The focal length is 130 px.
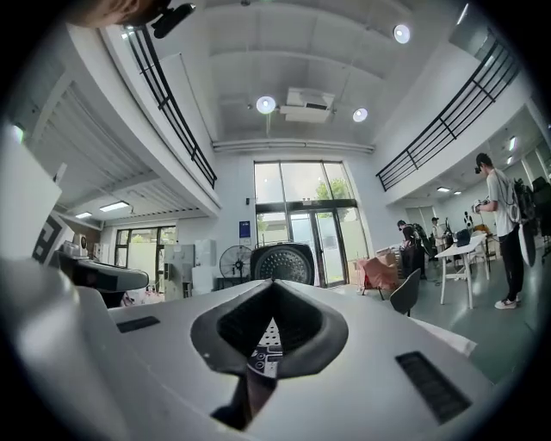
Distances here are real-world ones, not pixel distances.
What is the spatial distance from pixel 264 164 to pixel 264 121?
1621 millimetres

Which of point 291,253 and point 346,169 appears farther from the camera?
point 346,169

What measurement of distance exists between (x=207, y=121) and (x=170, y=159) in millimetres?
2581

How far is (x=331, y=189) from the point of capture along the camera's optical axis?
431.8 cm

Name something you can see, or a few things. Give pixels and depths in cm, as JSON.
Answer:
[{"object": "lid", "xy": [281, 263], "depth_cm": 52.0}]

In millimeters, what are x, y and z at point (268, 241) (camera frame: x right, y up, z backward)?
(-204, -679, -3631)

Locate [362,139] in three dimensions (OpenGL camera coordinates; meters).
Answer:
(3.826, 3.435, -4.556)

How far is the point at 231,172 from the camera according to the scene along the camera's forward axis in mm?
3978

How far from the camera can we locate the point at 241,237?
3383mm

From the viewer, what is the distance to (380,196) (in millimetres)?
4026

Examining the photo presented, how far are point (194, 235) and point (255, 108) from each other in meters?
4.429

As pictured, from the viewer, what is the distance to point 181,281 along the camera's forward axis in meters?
2.497

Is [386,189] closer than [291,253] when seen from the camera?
No

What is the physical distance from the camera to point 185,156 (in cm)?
175.9

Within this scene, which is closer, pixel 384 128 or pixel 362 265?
pixel 362 265

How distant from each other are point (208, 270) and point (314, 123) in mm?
5898

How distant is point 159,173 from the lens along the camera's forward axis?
4.866 ft

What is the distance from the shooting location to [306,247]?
1.697ft
